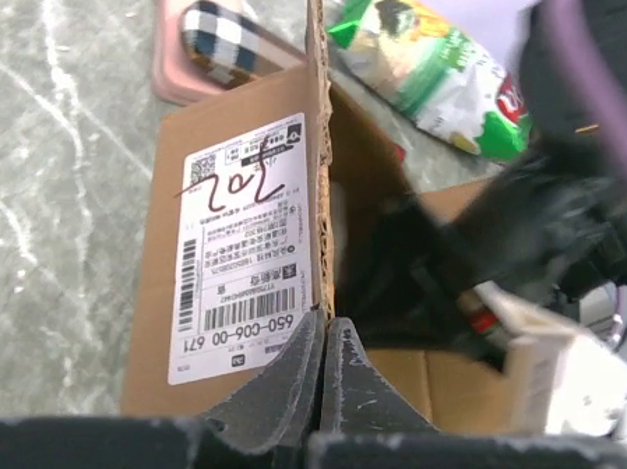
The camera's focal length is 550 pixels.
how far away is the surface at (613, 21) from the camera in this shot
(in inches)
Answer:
7.4 in
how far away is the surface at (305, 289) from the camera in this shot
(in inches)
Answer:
7.1 in
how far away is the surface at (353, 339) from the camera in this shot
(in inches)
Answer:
4.8 in
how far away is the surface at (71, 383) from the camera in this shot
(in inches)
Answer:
13.3 in
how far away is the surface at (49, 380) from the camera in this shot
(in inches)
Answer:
13.1 in
